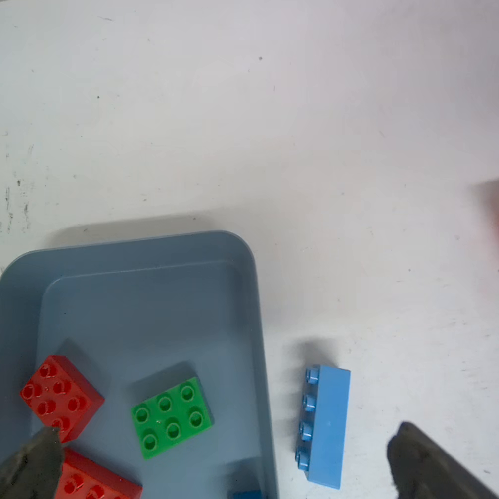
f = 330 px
in the image, relative to the tray at (119,268), is the blue bar left or right?
right
which way should the red brick at (61,397) move sideways to be horizontally centered in the image? one word please.
right
As the image shows it, is the red brick at (61,397) left or right of the light green brick at (171,417)?
left
The tray at (119,268) stays where it is. Does the light green brick at (171,417) need to move up or down in the image to get there?
up
On the screen, to get to the blue bar, which vertical direction does the tray at (119,268) need to take?
down
With the gripper fingers opening to 2 cm, is the red brick at (61,397) too wide to fit between them? Answer yes or no.
yes
Based on the photo, is the blue bar too wide to grip with fingers that open to 5 cm? Answer yes or no.
no
Determine whether the tray at (119,268) is down or up from the red brick at (61,397) in the image.
up
